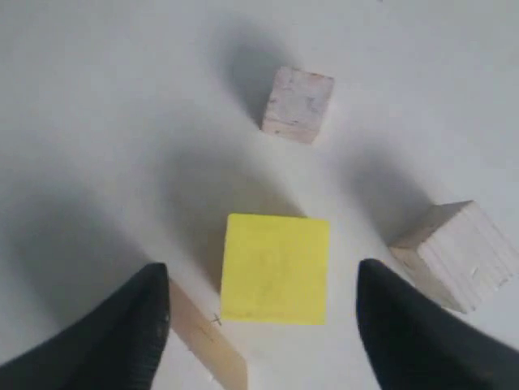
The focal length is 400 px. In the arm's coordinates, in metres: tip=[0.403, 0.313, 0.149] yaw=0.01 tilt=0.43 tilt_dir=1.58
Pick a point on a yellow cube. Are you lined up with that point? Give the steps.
Yellow cube: at (276, 255)
Where the gripper would land: (256, 251)
Gap right in the image: about 0.011 m
Gap up in the image: about -0.002 m
Image right, in the arm's axes = (cos(yaw), sin(yaw)) = (cos(0.01), sin(0.01)) = (1.000, 0.010)
Image up, in the arm's axes = (-sin(yaw), cos(yaw)) = (-0.010, 1.000)
Move = gap right * image right + gap up * image up = 0.011 * (1.000, 0.010) + (-0.002) * (-0.010, 1.000) = (0.011, -0.002) m
Target = tip + move = (0.403, 0.313) + (0.011, -0.002) = (0.414, 0.311) m
Length of the move = sqrt(0.011^2 + (-0.002)^2) = 0.011 m
Lined up (within 0.02 m)? 0.011 < 0.02, so yes
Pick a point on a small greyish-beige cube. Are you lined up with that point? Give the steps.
Small greyish-beige cube: at (300, 97)
Where the gripper would land: (256, 251)
Gap right in the image: about 0.027 m
Gap up in the image: about 0.098 m
Image right, in the arm's axes = (cos(yaw), sin(yaw)) = (cos(0.01), sin(0.01)) = (1.000, 0.010)
Image up, in the arm's axes = (-sin(yaw), cos(yaw)) = (-0.010, 1.000)
Move = gap right * image right + gap up * image up = 0.027 * (1.000, 0.010) + 0.098 * (-0.010, 1.000) = (0.026, 0.098) m
Target = tip + move = (0.403, 0.313) + (0.026, 0.098) = (0.429, 0.411) m
Length of the move = sqrt(0.026^2 + 0.098^2) = 0.101 m
Lined up (within 0.02 m)? 0.101 >= 0.02, so no
